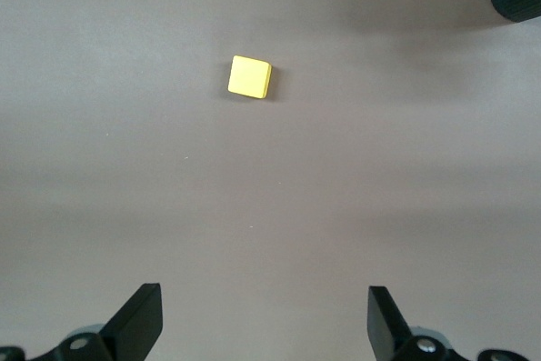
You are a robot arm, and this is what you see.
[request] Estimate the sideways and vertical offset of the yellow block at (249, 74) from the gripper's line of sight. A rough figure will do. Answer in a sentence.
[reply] Translate 4 cm to the left and 15 cm up.
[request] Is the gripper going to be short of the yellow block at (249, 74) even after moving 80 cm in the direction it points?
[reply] No
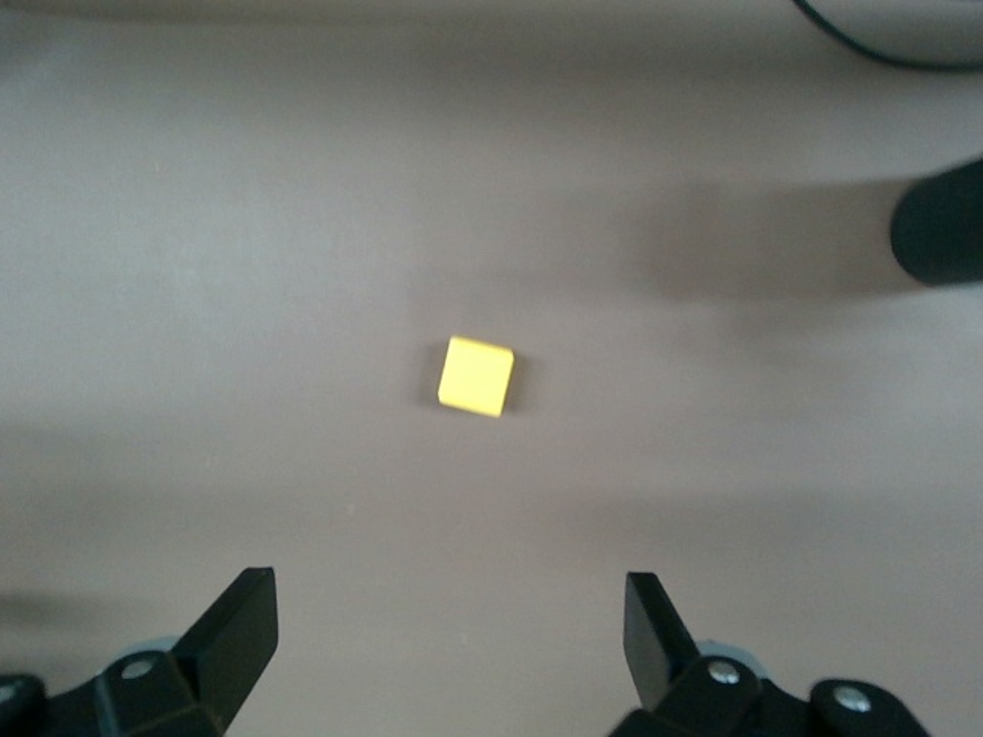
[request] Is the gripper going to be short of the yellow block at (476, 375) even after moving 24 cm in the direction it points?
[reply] Yes
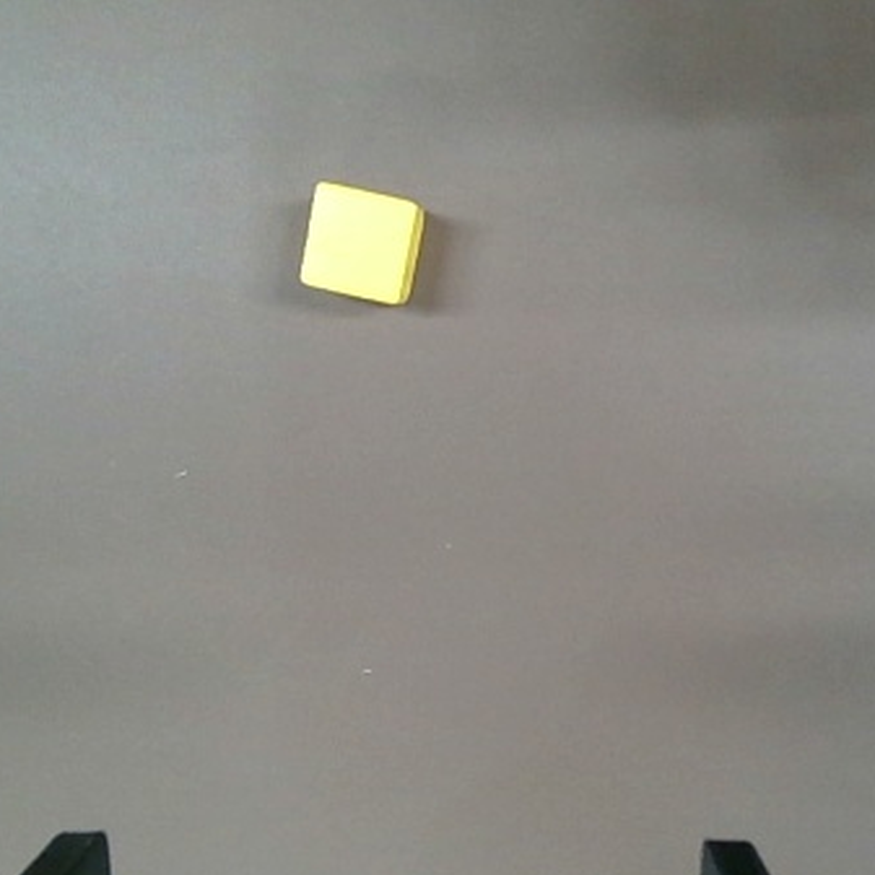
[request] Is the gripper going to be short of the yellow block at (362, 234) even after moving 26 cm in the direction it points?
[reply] Yes
